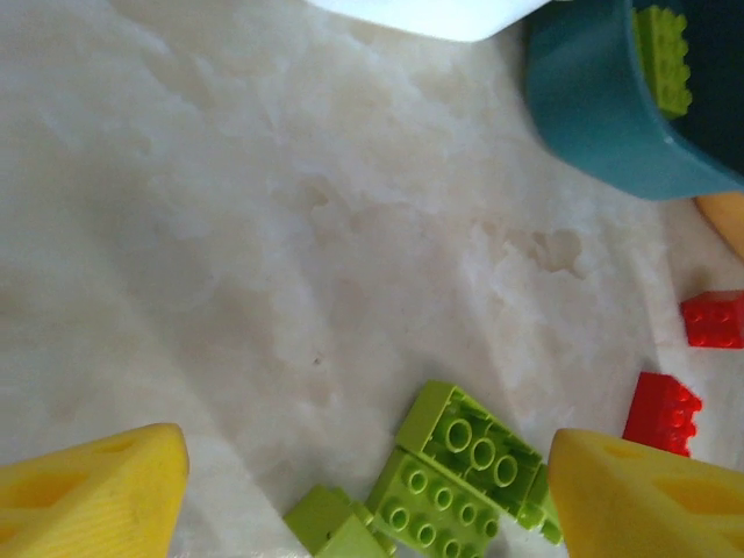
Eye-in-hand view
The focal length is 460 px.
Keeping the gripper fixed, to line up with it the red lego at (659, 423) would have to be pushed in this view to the left.
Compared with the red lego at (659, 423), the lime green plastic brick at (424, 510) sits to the left in the photo.
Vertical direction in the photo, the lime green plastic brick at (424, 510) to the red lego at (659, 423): up.
